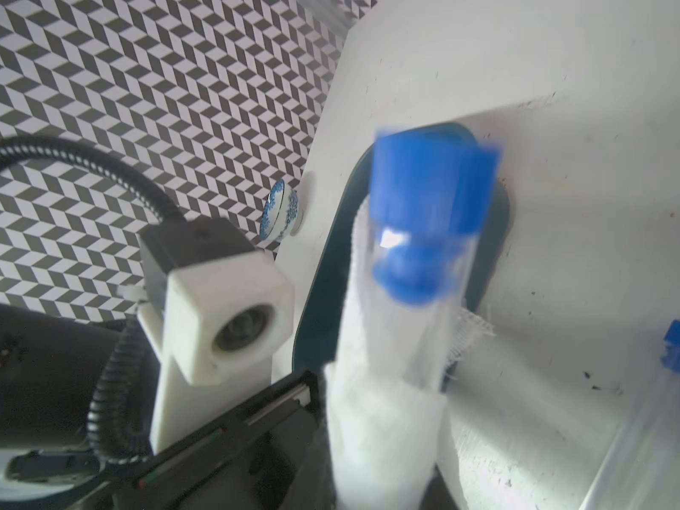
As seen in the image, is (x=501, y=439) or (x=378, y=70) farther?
(x=378, y=70)

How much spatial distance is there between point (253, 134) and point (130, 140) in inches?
8.71

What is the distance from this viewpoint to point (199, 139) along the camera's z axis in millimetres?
579

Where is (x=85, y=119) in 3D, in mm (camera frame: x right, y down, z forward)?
(-425, -210, 496)

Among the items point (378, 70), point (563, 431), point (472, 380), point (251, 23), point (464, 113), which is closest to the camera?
point (563, 431)

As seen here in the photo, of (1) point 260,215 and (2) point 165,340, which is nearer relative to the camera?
(2) point 165,340

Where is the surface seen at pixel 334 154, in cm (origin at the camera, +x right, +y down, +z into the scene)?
(-0.8, -16.5, 51.0)

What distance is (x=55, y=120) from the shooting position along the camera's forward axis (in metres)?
0.479

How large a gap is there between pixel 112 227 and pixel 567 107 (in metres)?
0.672

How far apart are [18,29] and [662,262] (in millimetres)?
771

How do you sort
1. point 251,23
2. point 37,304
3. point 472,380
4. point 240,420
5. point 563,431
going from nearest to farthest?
point 240,420 → point 563,431 → point 472,380 → point 37,304 → point 251,23

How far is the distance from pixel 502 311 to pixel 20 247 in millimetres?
702

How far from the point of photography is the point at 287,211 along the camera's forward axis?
519 mm

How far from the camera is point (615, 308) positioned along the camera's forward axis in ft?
0.487

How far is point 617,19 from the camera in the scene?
0.630ft

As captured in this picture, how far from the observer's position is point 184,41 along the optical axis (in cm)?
54.1

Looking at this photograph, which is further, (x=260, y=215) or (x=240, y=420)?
(x=260, y=215)

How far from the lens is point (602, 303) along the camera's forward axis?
0.503 ft

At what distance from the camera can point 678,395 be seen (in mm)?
122

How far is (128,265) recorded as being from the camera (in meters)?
0.560

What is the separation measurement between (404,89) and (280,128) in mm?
346

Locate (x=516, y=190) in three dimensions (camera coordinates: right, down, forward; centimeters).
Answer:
(13.2, -4.5, 21.2)
